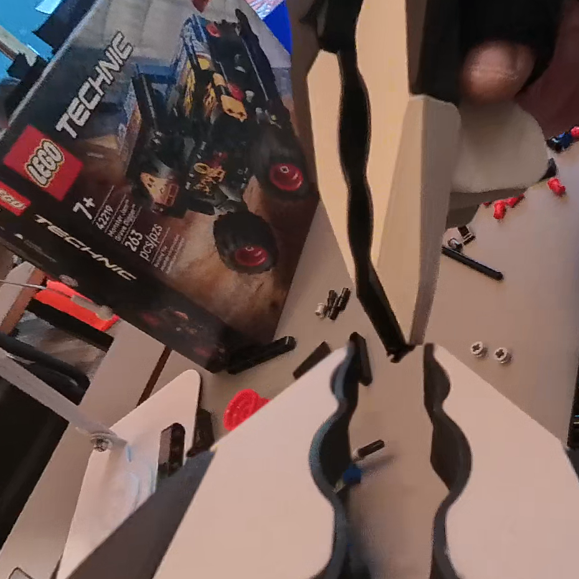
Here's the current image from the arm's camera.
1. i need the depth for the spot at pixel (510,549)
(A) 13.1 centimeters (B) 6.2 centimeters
(B) 6.2 centimeters
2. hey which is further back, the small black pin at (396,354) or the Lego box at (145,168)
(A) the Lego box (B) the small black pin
(A) the Lego box
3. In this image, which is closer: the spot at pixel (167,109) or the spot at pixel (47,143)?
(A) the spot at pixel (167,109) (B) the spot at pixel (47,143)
(B) the spot at pixel (47,143)
